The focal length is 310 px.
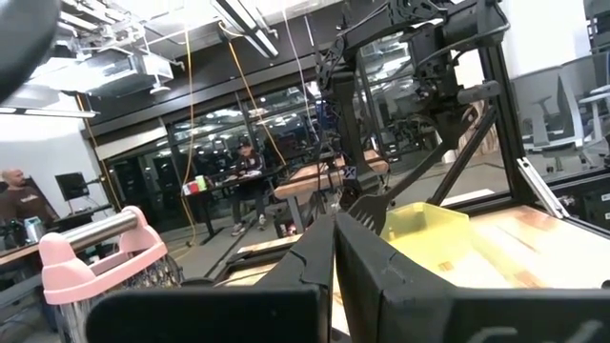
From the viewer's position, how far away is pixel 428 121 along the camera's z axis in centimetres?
53.9

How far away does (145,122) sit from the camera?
15.295ft

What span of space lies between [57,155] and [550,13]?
618.1 cm

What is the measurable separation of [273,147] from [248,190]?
0.727 m

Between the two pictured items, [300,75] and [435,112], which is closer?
[435,112]

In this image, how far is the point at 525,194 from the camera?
70.4 centimetres

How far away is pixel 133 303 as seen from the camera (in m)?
0.034

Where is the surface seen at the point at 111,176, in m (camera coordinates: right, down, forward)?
(-2.984, 0.036, 4.684)

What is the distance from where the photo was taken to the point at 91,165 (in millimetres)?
4592

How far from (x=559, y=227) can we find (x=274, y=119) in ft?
13.546

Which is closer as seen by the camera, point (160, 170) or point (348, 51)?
point (348, 51)

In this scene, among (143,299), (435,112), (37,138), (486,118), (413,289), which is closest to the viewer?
(143,299)

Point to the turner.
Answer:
[367,207]

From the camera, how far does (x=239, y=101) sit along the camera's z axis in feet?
14.830

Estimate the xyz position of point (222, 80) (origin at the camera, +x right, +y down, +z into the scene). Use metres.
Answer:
(-1.238, -1.374, 4.506)

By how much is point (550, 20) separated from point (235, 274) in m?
3.984

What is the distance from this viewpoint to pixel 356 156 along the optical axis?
70.5 centimetres

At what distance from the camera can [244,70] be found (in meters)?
4.471
